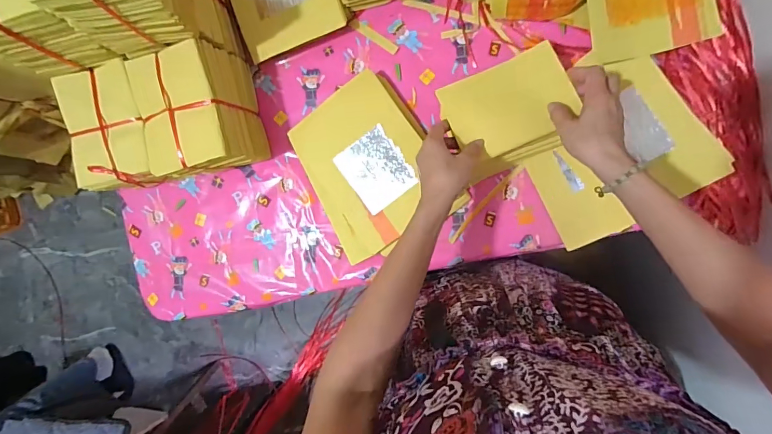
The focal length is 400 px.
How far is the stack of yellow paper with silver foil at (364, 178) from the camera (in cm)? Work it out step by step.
Endpoints: (329, 96), (398, 238)
Physical size ≈ 24.7 cm
Size in the image = √((398 − 329)² + (238 − 96)²) = 158 px
Distance = focal length × physical size / size in the image = 400 × 24.7 / 158 = 62.5 cm
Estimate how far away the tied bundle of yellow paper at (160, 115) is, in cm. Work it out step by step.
Endpoints: (70, 139), (255, 92)
Physical size ≈ 29.7 cm
Size in the image = √((255 − 70)² + (139 − 92)²) = 191 px
Distance = focal length × physical size / size in the image = 400 × 29.7 / 191 = 62.2 cm
